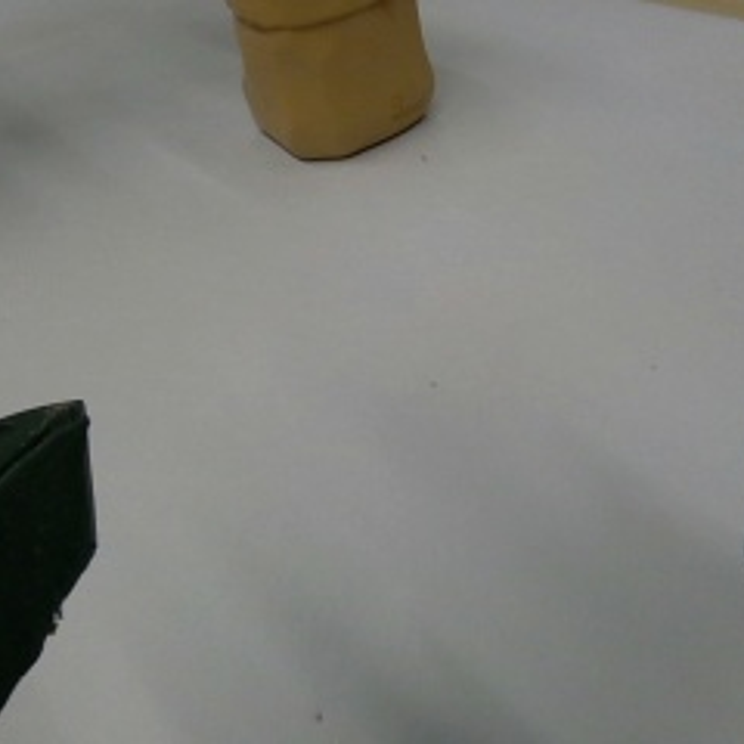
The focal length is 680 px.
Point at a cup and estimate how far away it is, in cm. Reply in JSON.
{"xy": [339, 69], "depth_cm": 26.7}
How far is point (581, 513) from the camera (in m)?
0.168
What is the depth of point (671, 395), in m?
0.188
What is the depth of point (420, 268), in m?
0.238
